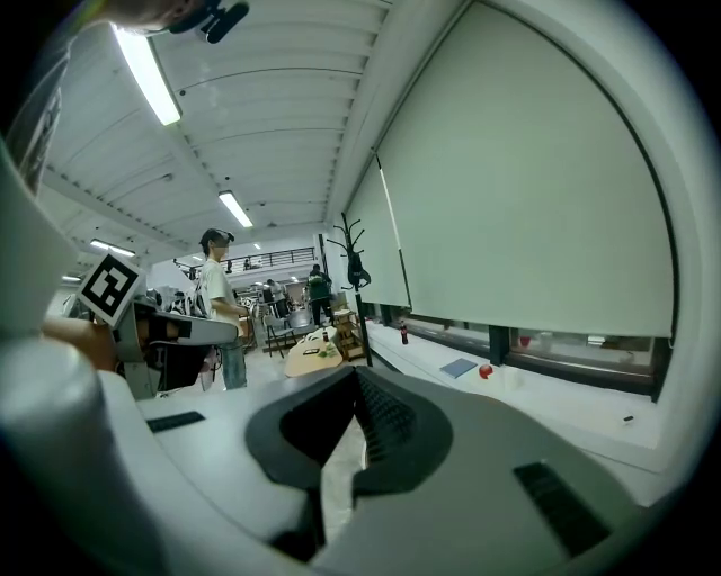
In this image, the depth of the surface at column 287, row 326 is roughly 10.7 ft.
In the real scene, the surface at column 489, row 217 and the surface at column 460, row 289 are separated by 1.6 ft, point to point.
The surface at column 460, row 289 appears at a camera distance of 3.4 ft.
The surface at column 373, row 365 is at a depth of 7.0 ft.
The actual distance between the surface at column 373, row 365 and the surface at column 217, row 252 is close to 6.9 ft.
The surface at column 337, row 215 and the surface at column 217, row 252 differ in depth, and the closer of them is the surface at column 217, row 252.
